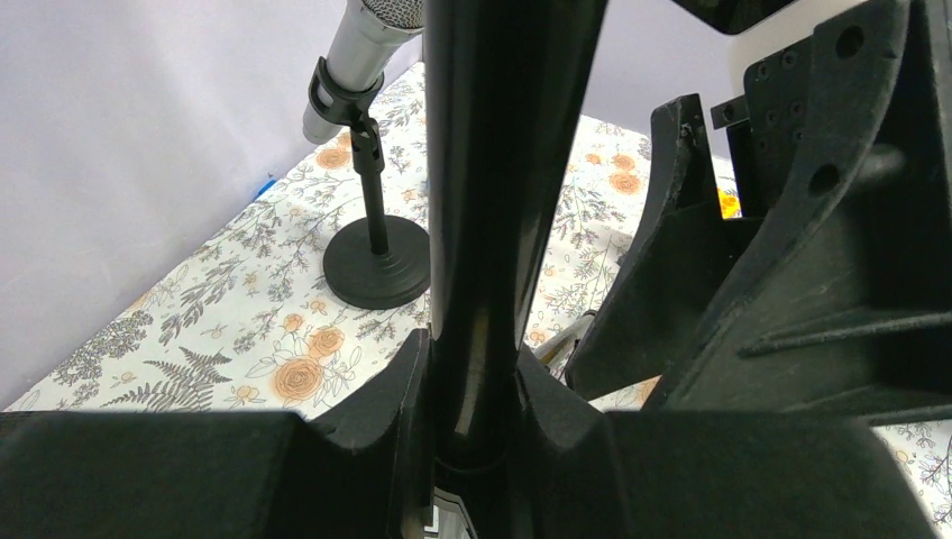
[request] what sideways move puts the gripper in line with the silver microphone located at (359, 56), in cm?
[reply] It comes to 6.7 cm left.
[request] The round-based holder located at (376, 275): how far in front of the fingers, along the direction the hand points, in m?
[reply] The round-based holder located at (376, 275) is 0.212 m ahead.
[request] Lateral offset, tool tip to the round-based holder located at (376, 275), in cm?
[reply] 9.4 cm left, approximately.
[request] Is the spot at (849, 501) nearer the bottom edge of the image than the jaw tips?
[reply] Yes.
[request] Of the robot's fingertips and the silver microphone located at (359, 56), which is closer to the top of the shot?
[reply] The silver microphone located at (359, 56) is closer to the top edge than the robot's fingertips.
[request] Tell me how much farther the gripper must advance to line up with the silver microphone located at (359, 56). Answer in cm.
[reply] The silver microphone located at (359, 56) is 19.5 cm ahead.
